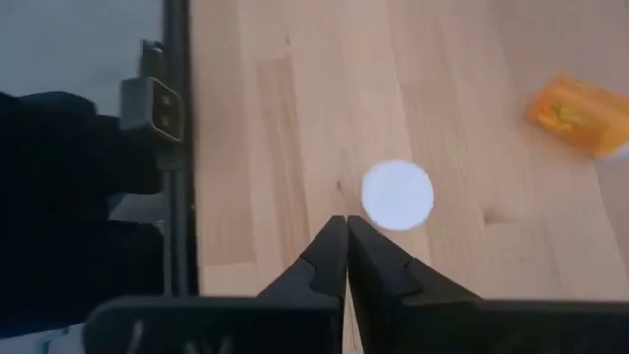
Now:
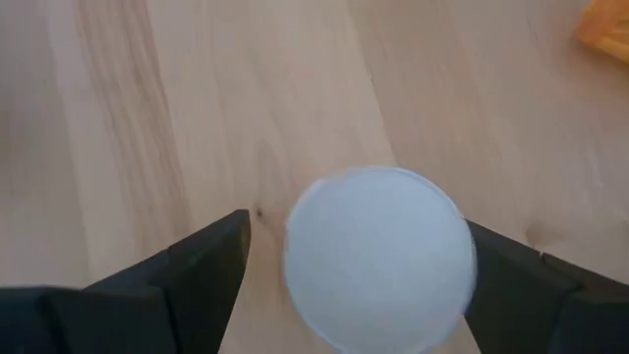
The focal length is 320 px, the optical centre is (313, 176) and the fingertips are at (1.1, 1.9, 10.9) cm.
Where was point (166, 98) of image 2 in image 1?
[297, 120]
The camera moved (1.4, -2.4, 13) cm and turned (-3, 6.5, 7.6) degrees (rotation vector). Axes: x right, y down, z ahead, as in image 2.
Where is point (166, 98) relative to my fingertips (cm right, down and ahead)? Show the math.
Match in image 1: (297, 120)
Lens distortion: small
With the camera's turn undone = (297, 120) rotated by (3, -6.5, -7.6) degrees = (251, 107)
Disparity in x = 251 - 166 = 85 px
Pixels from centre = 251 - 313 = -62 px
Depth = (focal length · move right - pixels from centre · move ahead) / disparity = (320 · 1.4 - (-62) · 13) / 85 = (448 - (-806)) / 85 = 1254 / 85 = 14.8 cm
Right of the camera = (x - centre x) · depth / focal length = (166 - 313) · 14.8 / 320 = -6.8 cm
Down from the camera = (y - centre y) · depth / focal length = (98 - 176) · 14.8 / 320 = -3.6 cm
Offset = (right, down, depth) - fingertips = (-6.8, -3.6, 14.8) - (1.1, 1.9, 10.9) = (-7.9, -5.5, 3.9) cm
Between the fingers? no
